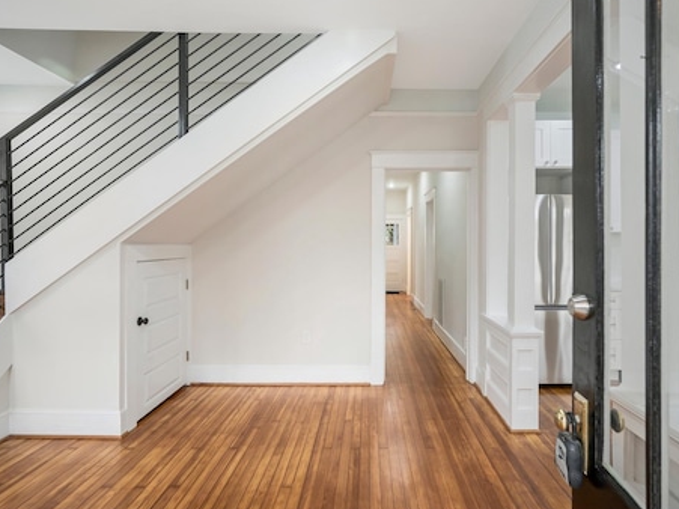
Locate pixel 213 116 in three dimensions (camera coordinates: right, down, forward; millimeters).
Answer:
(-823, -902, 3120)

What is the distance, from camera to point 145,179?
3.10 m

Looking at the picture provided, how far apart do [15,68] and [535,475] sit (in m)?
4.98

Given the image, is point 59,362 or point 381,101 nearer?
point 59,362

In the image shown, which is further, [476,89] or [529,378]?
[476,89]

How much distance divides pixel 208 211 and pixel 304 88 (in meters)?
1.32

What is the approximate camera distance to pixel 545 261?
3916mm

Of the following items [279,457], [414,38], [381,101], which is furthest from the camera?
[381,101]

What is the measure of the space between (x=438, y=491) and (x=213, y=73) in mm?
4004

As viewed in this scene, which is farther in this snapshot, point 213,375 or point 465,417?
point 213,375

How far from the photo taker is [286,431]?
3.10m

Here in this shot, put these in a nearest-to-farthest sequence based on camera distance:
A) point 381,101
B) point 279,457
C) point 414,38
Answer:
point 279,457 < point 414,38 < point 381,101

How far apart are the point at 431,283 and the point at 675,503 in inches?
277

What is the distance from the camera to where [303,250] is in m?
4.26

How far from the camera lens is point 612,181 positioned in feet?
2.61

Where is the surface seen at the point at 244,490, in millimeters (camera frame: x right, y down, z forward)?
(-479, 1203, 2318)

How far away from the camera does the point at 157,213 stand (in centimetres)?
313

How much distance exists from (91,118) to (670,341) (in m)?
5.04

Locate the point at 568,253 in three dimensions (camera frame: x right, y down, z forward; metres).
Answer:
(2.00, 0.00, 3.86)

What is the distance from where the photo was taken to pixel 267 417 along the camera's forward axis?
3375mm

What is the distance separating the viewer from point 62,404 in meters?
3.12

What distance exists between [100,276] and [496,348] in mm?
2866

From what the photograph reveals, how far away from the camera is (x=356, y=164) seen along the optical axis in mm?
4226
